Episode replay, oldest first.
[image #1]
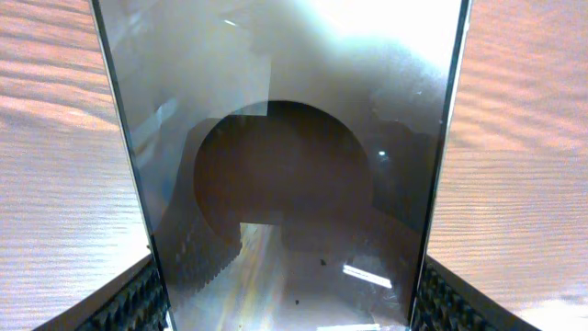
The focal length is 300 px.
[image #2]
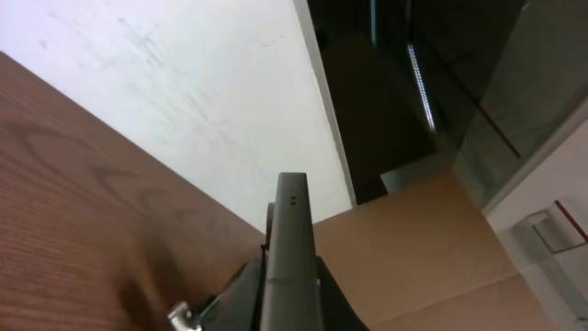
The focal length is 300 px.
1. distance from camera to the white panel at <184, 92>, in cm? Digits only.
49.4
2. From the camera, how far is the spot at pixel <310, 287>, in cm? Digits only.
7.1
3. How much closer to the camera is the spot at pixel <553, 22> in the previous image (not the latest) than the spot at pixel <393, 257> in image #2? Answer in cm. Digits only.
77.6
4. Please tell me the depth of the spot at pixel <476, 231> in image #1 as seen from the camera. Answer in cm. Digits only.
26.7
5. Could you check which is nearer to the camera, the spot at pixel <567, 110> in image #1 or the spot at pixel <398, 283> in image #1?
spot at pixel <398, 283> in image #1
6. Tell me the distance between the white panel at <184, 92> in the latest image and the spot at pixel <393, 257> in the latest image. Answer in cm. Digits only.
88.0
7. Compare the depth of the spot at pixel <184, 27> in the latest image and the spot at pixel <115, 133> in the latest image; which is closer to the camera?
spot at pixel <184, 27> in the latest image
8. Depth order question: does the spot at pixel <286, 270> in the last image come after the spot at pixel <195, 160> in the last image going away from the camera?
No.
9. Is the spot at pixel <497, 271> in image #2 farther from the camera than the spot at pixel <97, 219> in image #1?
Yes.
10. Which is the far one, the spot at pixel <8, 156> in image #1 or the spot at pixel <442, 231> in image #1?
spot at pixel <442, 231> in image #1
